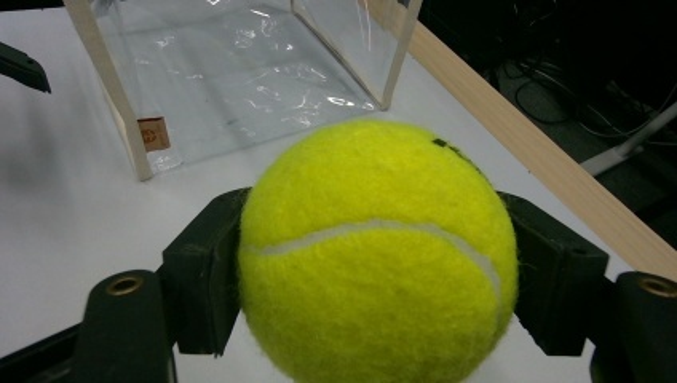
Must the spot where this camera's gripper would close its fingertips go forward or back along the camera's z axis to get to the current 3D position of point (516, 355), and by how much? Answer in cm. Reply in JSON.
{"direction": "forward", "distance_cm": 13.5}

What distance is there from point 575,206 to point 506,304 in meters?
0.370

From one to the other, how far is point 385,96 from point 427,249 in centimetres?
32.5

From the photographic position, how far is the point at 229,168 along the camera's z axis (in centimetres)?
29.9

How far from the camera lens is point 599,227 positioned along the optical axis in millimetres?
355

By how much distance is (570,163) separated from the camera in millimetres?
404

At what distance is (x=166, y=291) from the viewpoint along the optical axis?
0.068m

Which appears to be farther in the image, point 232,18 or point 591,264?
point 232,18

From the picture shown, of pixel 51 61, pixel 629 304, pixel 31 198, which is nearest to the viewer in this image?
pixel 629 304

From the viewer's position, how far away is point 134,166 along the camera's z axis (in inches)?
10.42

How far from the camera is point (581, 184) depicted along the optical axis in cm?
38.7

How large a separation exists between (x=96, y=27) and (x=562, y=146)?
1587mm

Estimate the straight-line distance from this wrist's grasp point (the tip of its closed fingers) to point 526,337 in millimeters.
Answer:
219

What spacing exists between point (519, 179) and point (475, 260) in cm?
32.8

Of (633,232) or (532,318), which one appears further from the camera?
(633,232)

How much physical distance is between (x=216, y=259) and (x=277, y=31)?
42.0cm

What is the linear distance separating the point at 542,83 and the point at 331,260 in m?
1.887

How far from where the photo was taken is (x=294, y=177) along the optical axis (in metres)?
0.070

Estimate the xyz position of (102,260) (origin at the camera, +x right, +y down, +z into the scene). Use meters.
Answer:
(-0.162, 0.048, 0.238)

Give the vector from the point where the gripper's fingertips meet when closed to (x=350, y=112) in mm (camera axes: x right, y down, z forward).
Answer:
(4, -89, 252)

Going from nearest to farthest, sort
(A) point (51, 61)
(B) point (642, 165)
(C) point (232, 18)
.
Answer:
(A) point (51, 61) < (C) point (232, 18) < (B) point (642, 165)

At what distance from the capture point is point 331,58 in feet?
1.360

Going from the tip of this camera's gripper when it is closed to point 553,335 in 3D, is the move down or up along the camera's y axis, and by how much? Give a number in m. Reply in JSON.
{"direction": "down", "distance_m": 0.024}

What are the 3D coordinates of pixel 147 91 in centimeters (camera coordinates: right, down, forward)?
(-18.5, -9.7, 33.6)

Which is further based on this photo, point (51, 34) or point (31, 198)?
point (51, 34)

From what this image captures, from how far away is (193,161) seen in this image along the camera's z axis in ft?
0.973

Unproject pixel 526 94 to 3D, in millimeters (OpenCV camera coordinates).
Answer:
(840, -429, 1541)
